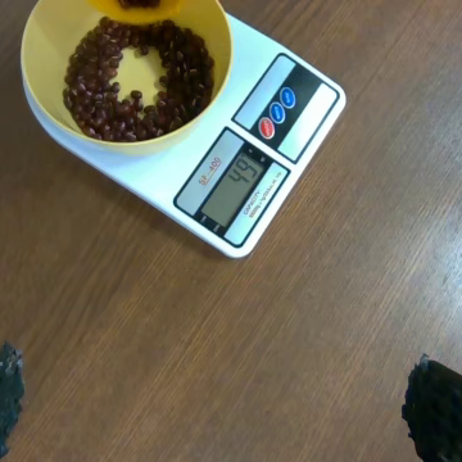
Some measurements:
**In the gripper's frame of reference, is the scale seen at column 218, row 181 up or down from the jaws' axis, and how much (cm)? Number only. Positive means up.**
-2.3

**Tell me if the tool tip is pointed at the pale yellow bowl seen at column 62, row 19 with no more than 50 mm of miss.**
No

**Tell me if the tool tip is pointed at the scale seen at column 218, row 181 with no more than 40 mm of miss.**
Yes

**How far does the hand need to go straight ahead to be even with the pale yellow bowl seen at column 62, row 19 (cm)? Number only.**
21.8

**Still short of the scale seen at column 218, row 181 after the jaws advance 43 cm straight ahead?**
No

